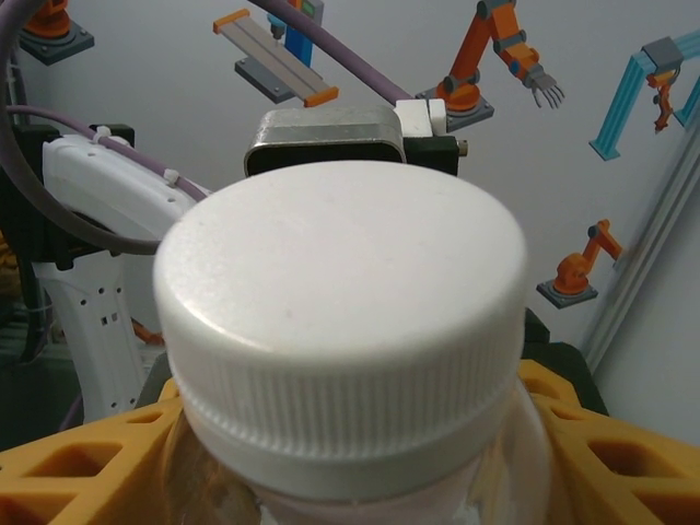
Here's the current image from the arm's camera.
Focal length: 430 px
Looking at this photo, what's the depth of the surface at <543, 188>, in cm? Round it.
72 centimetres.
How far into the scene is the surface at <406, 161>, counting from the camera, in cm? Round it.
12 centimetres.
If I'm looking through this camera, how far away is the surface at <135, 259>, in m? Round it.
0.71 metres.
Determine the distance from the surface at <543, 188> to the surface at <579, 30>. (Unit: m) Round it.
0.24 metres.
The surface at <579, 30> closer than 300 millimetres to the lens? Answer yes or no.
No.
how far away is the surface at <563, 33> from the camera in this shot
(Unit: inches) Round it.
24 inches.
